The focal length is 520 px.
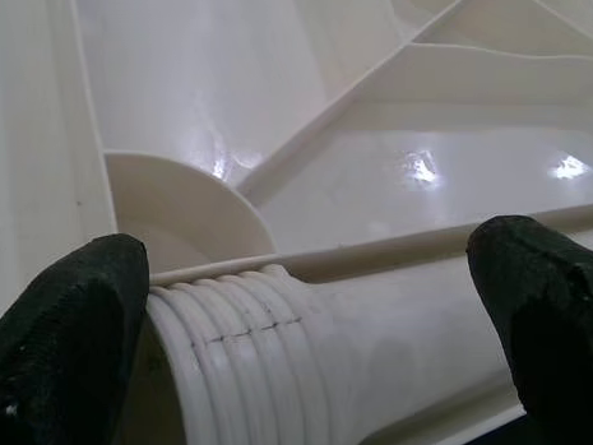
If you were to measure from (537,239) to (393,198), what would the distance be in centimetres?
8.6

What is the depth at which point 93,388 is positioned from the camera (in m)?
0.074

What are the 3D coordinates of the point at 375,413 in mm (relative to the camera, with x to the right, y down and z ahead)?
(16, 38, 107)

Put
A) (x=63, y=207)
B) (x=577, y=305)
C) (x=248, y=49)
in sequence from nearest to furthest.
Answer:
1. (x=577, y=305)
2. (x=63, y=207)
3. (x=248, y=49)

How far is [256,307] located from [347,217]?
0.229ft

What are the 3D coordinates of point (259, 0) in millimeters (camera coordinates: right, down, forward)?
(-14, -81, 184)

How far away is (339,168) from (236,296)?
8.1 cm

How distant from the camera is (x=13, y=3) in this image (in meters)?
0.139

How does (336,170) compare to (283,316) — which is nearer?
(283,316)

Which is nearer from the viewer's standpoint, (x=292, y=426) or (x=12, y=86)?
(x=292, y=426)

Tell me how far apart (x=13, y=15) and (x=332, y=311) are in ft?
0.391

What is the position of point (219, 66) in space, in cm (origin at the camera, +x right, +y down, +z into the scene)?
(-2.4, -4.9, 15.9)

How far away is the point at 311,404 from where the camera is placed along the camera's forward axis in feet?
0.297

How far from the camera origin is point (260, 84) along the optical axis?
0.164 meters

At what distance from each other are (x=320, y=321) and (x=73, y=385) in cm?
4.6

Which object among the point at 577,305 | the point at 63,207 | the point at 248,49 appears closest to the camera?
the point at 577,305

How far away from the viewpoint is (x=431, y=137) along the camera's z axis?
0.638ft

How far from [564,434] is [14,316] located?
78mm

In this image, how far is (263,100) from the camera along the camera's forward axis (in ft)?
0.529

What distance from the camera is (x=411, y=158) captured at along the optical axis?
0.184m

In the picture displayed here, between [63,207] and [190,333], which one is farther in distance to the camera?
[63,207]

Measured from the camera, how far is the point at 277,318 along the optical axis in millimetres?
94

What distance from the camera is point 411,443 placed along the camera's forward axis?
0.403 feet
